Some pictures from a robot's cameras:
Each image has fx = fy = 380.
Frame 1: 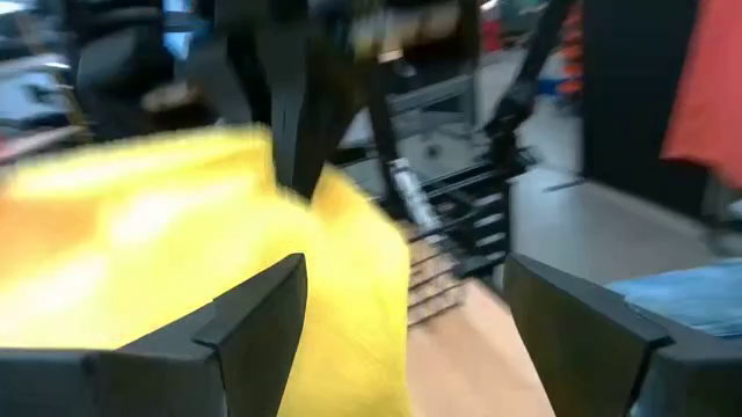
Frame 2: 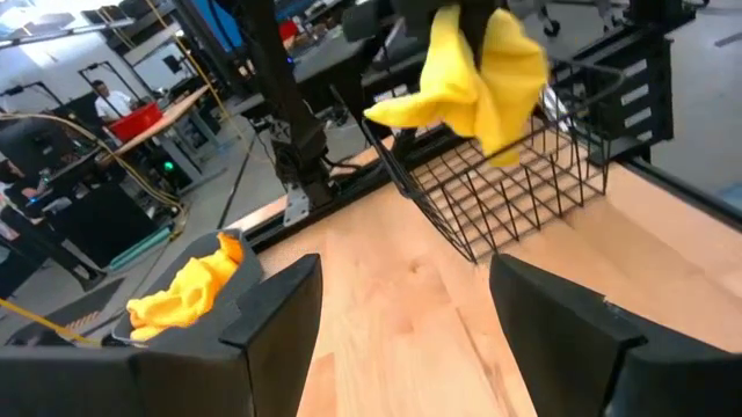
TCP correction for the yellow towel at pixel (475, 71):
Right 7.3 cm, up 5.9 cm
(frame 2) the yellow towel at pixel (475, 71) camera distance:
30.7 cm
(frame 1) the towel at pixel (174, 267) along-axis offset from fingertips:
0.5 cm
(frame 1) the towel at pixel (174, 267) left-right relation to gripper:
Left
